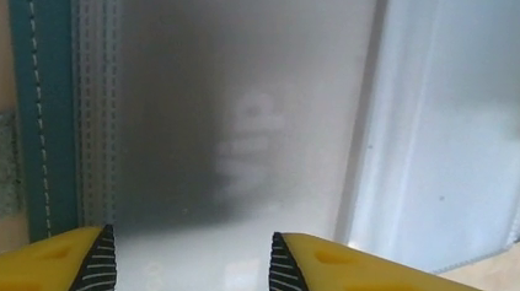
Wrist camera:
fingertip-to-grey card near (235, 135) distance: 2.4 centimeters
